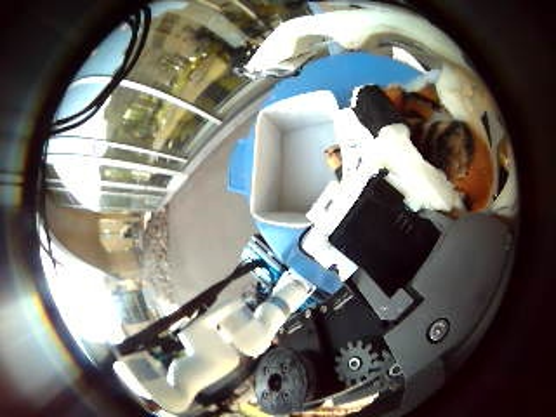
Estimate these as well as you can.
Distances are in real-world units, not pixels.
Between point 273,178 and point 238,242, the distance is 1.4 meters.
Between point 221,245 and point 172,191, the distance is 2.3 meters.
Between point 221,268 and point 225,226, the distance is 0.7 meters.
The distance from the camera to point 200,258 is 2.1 meters.
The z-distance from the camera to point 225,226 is 1.8 meters.
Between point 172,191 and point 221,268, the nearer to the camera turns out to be point 221,268.
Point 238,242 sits 1.7 meters from the camera.
